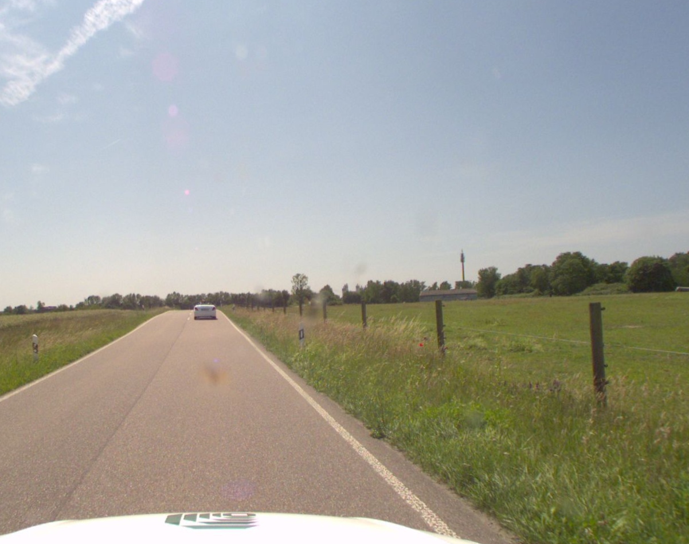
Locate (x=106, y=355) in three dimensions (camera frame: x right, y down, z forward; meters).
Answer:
(-7.41, 2.59, 16.14)

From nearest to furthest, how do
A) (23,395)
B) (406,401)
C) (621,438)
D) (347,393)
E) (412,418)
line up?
(621,438) < (412,418) < (406,401) < (347,393) < (23,395)

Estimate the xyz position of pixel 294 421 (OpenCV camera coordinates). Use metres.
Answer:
(-0.66, 1.89, 7.05)

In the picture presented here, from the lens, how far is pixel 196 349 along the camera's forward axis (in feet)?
55.8

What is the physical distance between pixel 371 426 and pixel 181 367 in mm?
7013

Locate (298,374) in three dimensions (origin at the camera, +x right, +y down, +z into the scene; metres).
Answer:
(-1.00, 2.09, 11.44)

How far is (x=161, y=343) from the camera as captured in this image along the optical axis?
1971 centimetres

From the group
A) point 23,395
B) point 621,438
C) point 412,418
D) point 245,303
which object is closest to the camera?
point 621,438

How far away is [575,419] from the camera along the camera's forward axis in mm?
6498

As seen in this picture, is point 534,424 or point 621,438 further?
point 534,424

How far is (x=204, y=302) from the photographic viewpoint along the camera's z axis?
1664 inches

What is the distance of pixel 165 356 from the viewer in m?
15.1

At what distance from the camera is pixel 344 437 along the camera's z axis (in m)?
6.29

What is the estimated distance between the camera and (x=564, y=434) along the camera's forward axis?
5717 millimetres

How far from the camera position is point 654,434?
5.65 m

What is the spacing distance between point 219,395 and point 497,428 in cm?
426

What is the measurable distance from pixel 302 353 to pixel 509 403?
19.8ft

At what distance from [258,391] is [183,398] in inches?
52.8

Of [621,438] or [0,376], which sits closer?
[621,438]

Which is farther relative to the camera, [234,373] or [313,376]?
[234,373]

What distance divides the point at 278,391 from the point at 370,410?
250 centimetres

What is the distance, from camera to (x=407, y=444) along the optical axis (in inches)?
232

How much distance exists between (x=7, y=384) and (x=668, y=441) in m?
10.4
